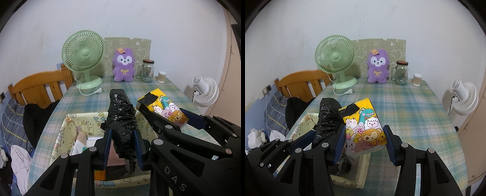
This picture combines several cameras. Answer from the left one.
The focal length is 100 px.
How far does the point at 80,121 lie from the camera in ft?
0.706

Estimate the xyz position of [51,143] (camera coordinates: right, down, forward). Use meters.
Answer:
(-0.228, 0.142, 0.227)

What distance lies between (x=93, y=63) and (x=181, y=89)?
2.655ft

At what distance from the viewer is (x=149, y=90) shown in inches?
20.17

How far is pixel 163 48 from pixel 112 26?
0.393 meters

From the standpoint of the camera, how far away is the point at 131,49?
58.4 centimetres

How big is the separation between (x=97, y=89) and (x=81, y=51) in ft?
0.739

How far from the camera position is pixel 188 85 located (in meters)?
0.776

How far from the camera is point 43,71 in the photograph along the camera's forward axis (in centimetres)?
56.8

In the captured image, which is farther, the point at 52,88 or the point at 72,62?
the point at 52,88

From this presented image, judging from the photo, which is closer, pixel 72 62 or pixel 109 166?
pixel 109 166

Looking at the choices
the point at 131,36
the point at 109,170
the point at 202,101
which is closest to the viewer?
the point at 109,170

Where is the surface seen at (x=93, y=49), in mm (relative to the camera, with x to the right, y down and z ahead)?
(-127, -233, 405)

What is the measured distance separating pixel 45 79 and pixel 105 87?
0.530 meters

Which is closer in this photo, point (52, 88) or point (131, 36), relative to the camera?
point (131, 36)

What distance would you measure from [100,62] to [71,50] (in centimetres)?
28.0

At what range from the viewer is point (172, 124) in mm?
82

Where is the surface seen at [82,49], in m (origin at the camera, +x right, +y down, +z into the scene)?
(-0.174, -0.228, 0.374)

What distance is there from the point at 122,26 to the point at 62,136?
0.653 m

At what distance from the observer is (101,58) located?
18.64 inches

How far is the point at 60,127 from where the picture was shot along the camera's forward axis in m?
0.289

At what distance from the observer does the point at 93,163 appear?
0.057 m

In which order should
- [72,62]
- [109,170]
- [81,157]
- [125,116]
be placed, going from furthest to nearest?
[72,62], [109,170], [125,116], [81,157]
